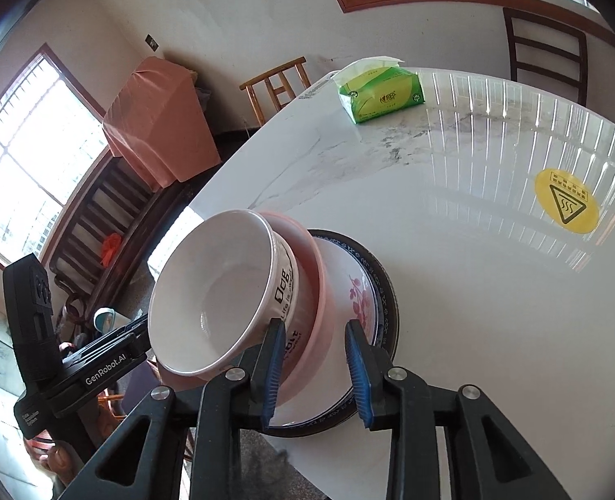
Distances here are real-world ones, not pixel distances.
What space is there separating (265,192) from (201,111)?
1.879 m

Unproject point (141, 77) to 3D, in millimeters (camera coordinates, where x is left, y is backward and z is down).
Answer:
(1407, -1398, -1476)

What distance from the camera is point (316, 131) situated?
42.5cm

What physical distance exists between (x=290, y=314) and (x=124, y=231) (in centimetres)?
267.3

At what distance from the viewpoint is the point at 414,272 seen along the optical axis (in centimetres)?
21.6

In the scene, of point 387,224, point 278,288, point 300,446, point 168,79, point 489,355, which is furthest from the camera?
point 168,79

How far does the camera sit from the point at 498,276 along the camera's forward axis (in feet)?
0.576

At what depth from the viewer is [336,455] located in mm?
156

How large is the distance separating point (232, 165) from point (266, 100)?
1251 mm

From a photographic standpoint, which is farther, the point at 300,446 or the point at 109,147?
the point at 109,147

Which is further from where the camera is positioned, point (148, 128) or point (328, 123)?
point (148, 128)

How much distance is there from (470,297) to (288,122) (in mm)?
488

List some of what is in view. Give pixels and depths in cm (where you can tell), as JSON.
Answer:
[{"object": "yellow warning sticker", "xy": [567, 207]}, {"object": "white bowl", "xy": [215, 295], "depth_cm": 17.5}, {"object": "green tissue pack", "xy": [381, 94], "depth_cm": 33.4}, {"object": "marble table", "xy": [477, 311], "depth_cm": 17.1}, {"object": "pink plate", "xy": [317, 295]}]

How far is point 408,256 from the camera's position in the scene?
0.747 ft

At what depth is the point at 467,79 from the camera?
0.345m

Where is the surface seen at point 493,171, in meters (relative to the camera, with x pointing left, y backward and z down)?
(-0.219, -0.228, -0.096)

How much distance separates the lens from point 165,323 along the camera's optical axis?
5.95 inches

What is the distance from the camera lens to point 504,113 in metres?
0.265
